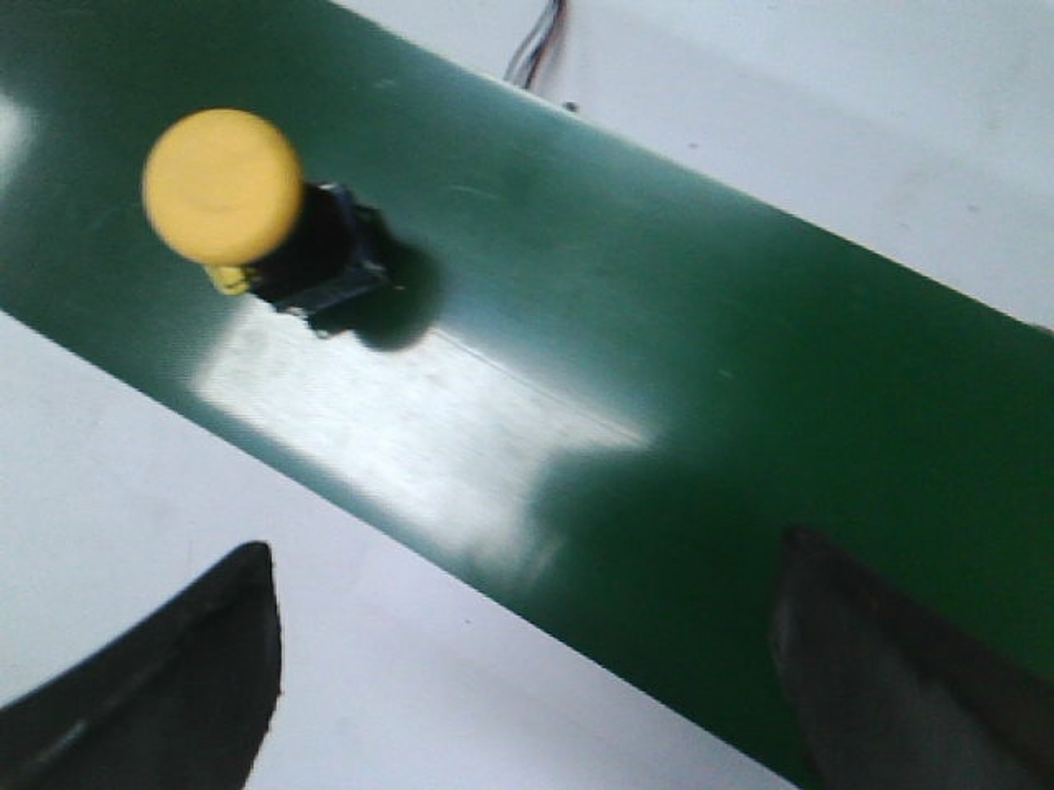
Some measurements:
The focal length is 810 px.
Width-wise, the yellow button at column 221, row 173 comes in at 2.9 centimetres.
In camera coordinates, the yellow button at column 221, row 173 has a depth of 15.2 centimetres.
